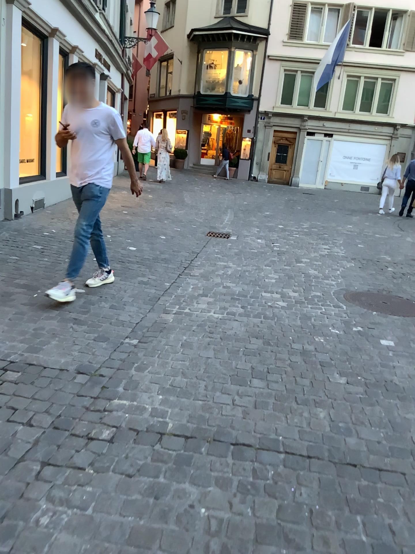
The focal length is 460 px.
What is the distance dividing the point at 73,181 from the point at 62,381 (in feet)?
5.53

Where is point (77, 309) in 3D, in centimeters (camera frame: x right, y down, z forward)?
(-95, 28, 339)

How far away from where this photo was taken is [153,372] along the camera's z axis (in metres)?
2.60

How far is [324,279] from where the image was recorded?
189 inches

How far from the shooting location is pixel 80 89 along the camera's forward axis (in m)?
3.27

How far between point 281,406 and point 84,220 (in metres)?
2.05

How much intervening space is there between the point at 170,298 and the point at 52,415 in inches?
74.1

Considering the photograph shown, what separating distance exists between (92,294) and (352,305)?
2258 millimetres

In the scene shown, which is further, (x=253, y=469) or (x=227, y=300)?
(x=227, y=300)

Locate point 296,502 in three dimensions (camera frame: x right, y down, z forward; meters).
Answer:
(0.33, 0.85, 1.69)

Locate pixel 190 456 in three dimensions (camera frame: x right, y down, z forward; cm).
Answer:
(-7, 76, 189)

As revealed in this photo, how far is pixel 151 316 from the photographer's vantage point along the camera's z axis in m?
3.46

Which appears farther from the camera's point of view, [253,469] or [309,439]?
[309,439]

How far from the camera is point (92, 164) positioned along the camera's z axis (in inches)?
136

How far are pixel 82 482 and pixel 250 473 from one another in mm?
647

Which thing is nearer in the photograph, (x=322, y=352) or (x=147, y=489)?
(x=147, y=489)

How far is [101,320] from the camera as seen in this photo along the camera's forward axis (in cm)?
326

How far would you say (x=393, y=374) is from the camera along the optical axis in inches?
110

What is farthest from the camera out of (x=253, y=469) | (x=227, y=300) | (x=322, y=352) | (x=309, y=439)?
(x=227, y=300)

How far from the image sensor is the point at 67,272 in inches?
141

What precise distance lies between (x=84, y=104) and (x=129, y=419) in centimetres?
235

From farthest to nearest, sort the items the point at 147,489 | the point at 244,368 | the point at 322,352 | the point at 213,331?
1. the point at 213,331
2. the point at 322,352
3. the point at 244,368
4. the point at 147,489

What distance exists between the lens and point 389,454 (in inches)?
79.4
